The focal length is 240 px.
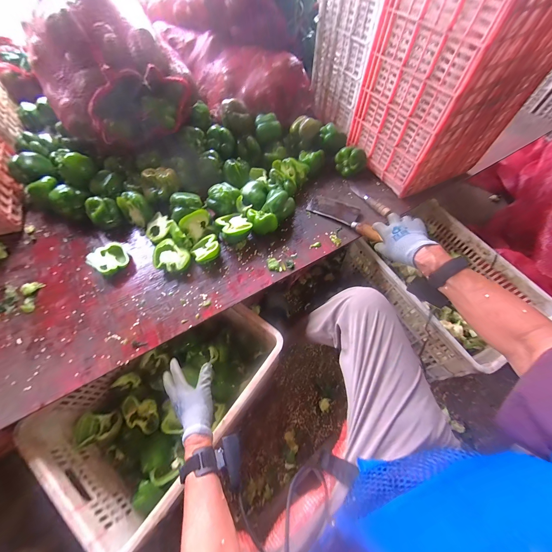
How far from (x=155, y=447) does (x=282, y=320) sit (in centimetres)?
52.4

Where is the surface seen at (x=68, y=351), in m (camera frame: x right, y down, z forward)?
(-0.447, 0.163, 0.521)

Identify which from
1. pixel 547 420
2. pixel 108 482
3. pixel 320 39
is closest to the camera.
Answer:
pixel 547 420

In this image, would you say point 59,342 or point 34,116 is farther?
point 34,116

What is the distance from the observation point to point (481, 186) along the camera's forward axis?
3.839 feet

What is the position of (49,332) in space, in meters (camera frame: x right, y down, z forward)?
(-0.508, 0.128, 0.543)

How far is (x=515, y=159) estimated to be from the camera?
1077mm

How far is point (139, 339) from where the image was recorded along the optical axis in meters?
0.53

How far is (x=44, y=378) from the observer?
19.57 inches

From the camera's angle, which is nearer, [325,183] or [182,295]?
[182,295]

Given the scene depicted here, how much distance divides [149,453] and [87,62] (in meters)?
0.99

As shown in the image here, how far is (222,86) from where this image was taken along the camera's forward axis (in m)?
0.84

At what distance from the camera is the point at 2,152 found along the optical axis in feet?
2.50

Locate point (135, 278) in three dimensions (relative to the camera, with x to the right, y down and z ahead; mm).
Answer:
(-358, 6, 616)

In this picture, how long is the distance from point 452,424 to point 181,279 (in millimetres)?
955

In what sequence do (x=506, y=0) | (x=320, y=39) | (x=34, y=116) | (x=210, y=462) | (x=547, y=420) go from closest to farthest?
(x=547, y=420) < (x=210, y=462) < (x=506, y=0) < (x=320, y=39) < (x=34, y=116)

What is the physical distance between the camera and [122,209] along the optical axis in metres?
0.69

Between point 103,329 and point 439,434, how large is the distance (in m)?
0.70

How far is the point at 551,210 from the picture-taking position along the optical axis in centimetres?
93.1

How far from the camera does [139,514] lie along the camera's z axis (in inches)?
21.83

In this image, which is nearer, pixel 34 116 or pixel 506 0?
pixel 506 0

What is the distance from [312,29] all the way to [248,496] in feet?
5.38

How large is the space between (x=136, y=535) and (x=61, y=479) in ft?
0.63
